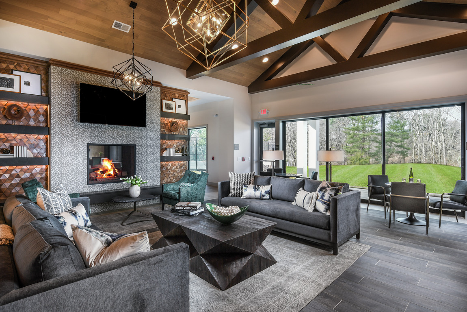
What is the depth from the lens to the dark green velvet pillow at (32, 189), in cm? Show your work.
Opposite edges: (21, 184), (36, 196)
Physical size parallel to the image plane ≈ 24.6 cm
Apparent size = √((36 - 21)² + (196 - 184)²) = 19 px
Focal length ≈ 250 px
Depth = focal length × physical size / apparent size = 250 × 24.6 / 19 = 323.7 cm
